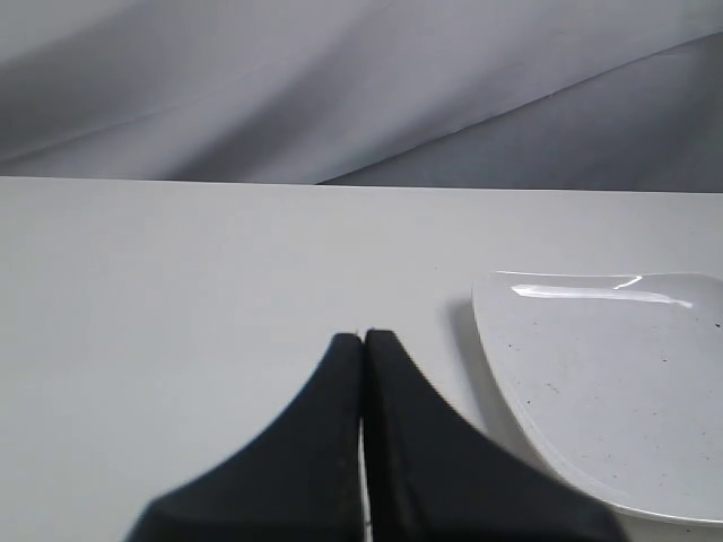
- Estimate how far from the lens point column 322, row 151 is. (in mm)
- about 793 mm
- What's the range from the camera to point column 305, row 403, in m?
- about 0.085 m
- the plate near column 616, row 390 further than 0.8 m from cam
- no
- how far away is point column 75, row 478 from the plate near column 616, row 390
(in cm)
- about 34.3 cm
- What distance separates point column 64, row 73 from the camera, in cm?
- about 70.4 cm
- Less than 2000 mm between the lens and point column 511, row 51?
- yes
